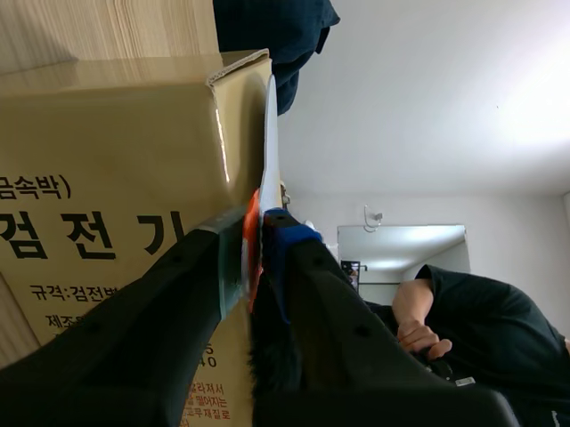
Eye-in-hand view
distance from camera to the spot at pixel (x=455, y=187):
7.4 ft.
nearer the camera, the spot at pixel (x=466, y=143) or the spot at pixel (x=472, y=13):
The spot at pixel (x=472, y=13).
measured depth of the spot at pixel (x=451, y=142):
5.8 ft.
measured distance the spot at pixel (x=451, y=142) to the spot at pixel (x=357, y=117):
1.8 ft.
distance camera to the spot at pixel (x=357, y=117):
5.2 ft.
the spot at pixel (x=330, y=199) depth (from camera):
8.5 ft.
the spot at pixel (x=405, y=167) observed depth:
6.7 ft.
